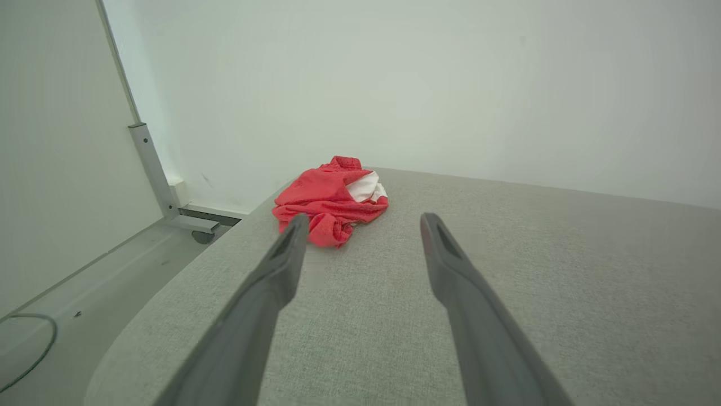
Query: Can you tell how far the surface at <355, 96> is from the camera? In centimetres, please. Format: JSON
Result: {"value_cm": 65.7}
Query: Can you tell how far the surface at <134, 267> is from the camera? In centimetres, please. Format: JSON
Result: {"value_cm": 84.5}
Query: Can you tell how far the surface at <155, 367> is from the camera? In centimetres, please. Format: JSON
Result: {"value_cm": 22.2}
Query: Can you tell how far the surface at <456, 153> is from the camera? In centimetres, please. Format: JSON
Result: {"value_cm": 65.5}
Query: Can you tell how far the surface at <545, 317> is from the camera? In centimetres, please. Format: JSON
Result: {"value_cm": 24.2}
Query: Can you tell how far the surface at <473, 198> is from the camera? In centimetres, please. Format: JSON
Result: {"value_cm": 41.9}
